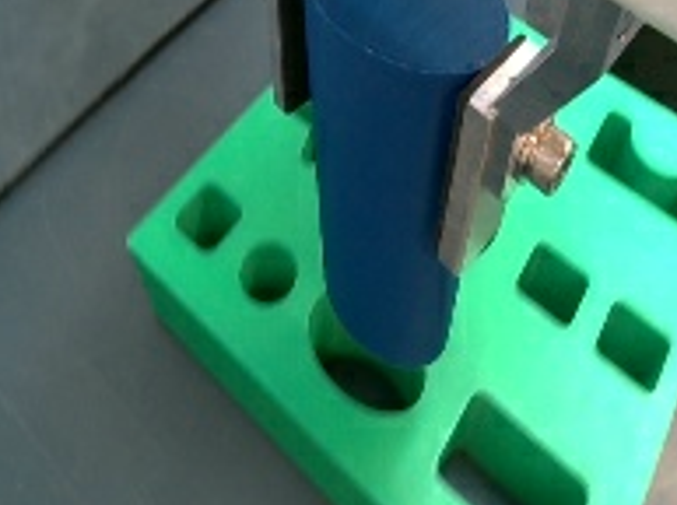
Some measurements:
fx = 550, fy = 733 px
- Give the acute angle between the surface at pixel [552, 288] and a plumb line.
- About 4 degrees.
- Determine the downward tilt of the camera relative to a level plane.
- About 54 degrees.
